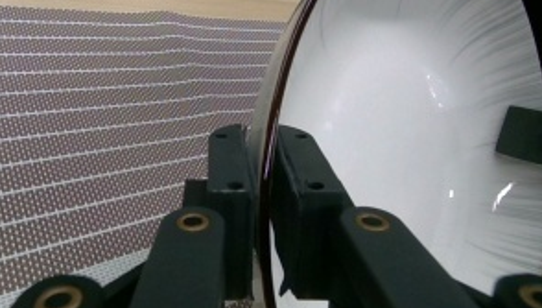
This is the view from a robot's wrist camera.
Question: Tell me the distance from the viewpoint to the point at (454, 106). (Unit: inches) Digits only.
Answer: 7.9

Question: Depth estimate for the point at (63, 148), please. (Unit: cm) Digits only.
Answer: 16.9

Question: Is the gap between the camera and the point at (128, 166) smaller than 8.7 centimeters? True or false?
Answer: False

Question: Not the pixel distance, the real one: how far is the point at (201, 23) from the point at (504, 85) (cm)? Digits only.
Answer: 18.9

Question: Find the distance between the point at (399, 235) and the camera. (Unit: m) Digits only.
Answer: 0.069

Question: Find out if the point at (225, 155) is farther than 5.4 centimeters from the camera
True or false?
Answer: True

